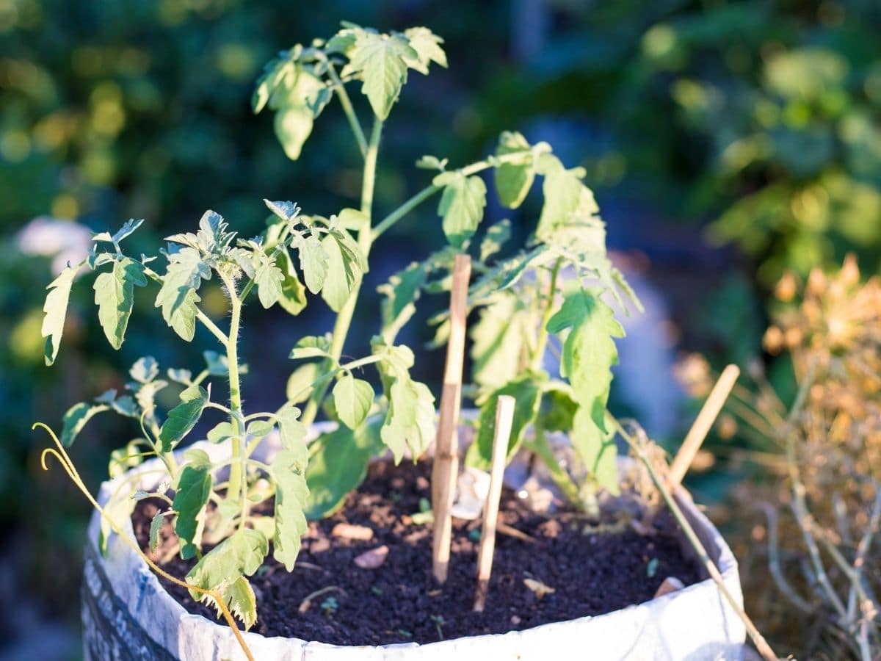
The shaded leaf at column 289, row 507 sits 65.4 cm from the camera.
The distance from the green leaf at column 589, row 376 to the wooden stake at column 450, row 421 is 8.2 cm.
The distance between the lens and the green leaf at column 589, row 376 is 71.5 cm.
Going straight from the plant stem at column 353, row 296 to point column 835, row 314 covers 35.8 cm.
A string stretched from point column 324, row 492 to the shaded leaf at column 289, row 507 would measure 13.3 cm.
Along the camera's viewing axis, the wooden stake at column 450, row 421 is 75.9 cm out.
